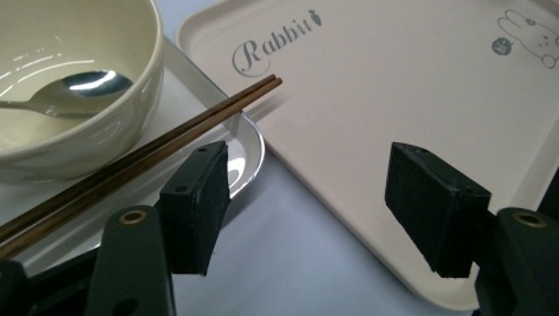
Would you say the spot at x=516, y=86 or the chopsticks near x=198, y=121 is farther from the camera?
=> the spot at x=516, y=86
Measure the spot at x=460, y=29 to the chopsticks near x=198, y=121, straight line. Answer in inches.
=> roughly 11.0 inches
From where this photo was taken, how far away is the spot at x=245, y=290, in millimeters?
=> roughly 148 millimeters
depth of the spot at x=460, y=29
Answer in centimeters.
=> roughly 28.5 centimeters
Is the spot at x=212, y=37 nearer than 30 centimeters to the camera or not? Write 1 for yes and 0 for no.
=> 1
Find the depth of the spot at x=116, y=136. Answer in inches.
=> roughly 4.8 inches
